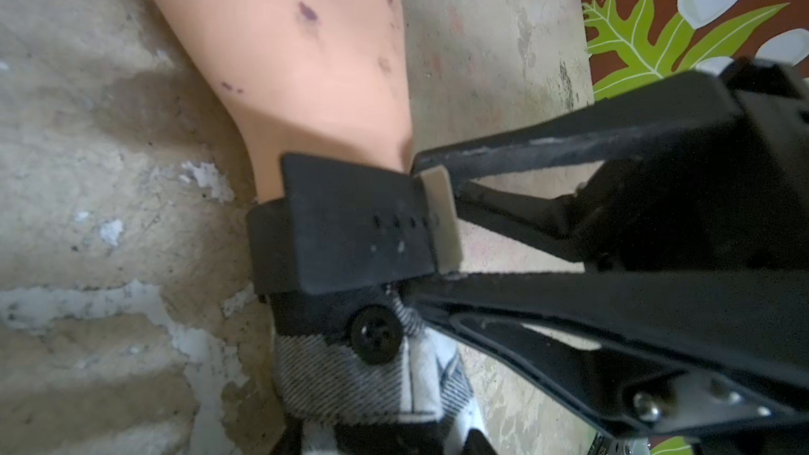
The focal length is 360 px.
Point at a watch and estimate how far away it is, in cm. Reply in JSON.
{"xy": [349, 235], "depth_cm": 8.0}
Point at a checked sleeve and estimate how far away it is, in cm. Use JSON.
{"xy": [364, 387], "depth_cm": 8.2}
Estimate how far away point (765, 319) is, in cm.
6.3
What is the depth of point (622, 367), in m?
0.096
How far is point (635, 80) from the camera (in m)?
0.580
